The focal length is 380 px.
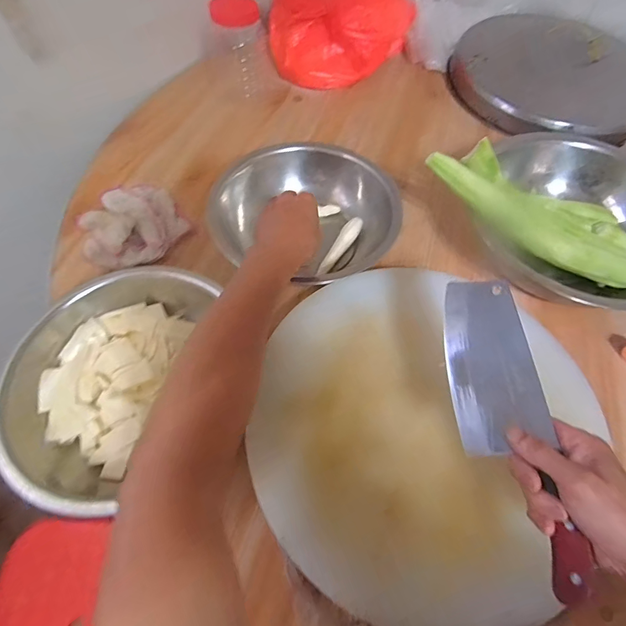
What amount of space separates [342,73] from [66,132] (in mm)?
541

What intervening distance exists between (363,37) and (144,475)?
88.8 centimetres

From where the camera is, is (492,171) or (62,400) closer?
(62,400)

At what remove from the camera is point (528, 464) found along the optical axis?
0.329 m

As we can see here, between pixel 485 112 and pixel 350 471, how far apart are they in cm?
75.5

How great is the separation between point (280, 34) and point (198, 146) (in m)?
0.321

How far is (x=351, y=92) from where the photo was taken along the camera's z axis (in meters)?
0.809

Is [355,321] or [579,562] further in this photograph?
[355,321]

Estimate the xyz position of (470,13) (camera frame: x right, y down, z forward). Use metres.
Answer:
(0.379, -0.722, 0.912)

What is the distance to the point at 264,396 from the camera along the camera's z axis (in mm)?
435

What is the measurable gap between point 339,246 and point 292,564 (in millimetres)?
415

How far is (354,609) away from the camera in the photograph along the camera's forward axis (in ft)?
1.166

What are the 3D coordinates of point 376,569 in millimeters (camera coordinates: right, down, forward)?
(63, 256, 376)

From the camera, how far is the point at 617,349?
0.520 metres

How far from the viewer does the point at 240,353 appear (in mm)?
314

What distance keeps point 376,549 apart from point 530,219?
47.0cm

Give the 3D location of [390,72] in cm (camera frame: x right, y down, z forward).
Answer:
(17.2, -53.7, 84.5)

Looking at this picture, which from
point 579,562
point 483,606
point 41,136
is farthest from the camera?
point 41,136

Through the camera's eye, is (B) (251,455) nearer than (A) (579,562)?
No

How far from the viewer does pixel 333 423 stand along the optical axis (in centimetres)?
44.3

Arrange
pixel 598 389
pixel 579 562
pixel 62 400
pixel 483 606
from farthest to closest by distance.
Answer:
pixel 598 389 > pixel 62 400 > pixel 483 606 > pixel 579 562

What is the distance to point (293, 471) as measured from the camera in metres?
0.412

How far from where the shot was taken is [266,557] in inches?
15.59
